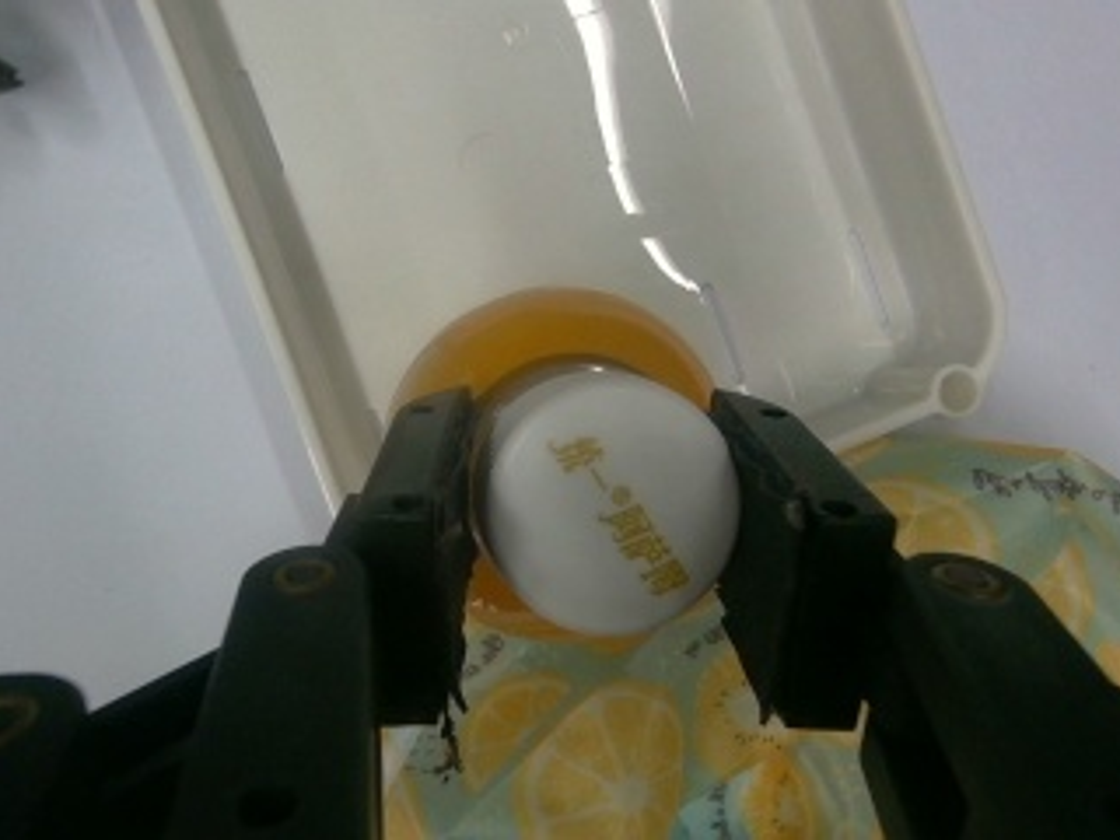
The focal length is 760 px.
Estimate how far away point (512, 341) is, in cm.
12.5
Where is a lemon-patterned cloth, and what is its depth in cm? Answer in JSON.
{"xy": [621, 747], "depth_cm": 17.2}
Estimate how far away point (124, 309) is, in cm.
24.1
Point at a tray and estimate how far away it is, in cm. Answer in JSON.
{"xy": [680, 155], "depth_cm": 25.0}
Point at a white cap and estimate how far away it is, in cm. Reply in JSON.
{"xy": [610, 488], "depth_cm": 9.0}
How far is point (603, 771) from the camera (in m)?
0.171
